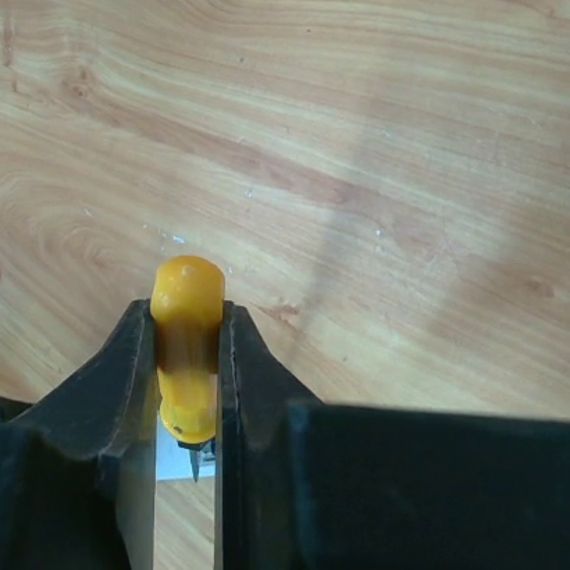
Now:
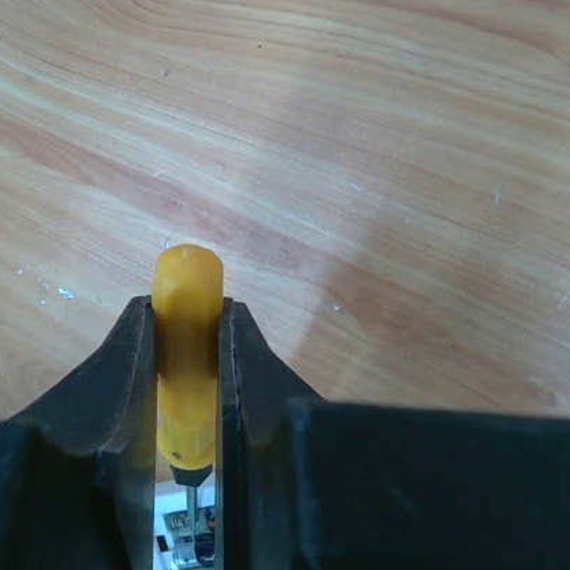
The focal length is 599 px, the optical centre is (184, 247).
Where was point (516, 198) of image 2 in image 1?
[511, 130]
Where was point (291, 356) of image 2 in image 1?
[344, 276]
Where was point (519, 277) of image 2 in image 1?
[517, 194]
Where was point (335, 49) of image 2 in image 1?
[365, 25]
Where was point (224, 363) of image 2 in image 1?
on the gripper
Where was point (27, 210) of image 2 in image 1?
[147, 178]
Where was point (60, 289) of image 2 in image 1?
[174, 237]
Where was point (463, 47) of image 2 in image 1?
[463, 12]
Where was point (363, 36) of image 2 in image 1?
[386, 13]
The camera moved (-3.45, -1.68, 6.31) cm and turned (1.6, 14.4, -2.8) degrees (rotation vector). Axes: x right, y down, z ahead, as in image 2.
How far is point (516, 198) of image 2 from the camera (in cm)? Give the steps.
Same point in image 1: (511, 130)
Lens distortion: small
Without the rotation = (511, 130) rotated by (-1.6, -14.4, 2.8) degrees = (339, 169)
Disparity in x = 339 − 516 = -177 px
Pixels from centre = 339 − 184 = 155 px
Depth = (focal length × move right − pixels from centre × move ahead) ÷ disparity = (599 × (-3.45) − 155 × 6.31) ÷ (-177) = (-2066.55 − 978.05) ÷ (-177) = -3044.6 ÷ (-177) = 17.2 cm
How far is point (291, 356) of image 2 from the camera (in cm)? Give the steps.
Same point in image 1: (344, 276)
Lens distortion: small
Without the rotation = (344, 276) rotated by (-1.6, -14.4, 2.8) degrees = (188, 296)
Disparity in x = 188 − 291 = -103 px
Pixels from centre = 188 − 184 = 4 px
Depth = (focal length × move right − pixels from centre × move ahead) ÷ disparity = (599 × (-3.45) − 4 × 6.31) ÷ (-103) = (-2066.55 − 25.24) ÷ (-103) = -2091.79 ÷ (-103) = 20.3 cm
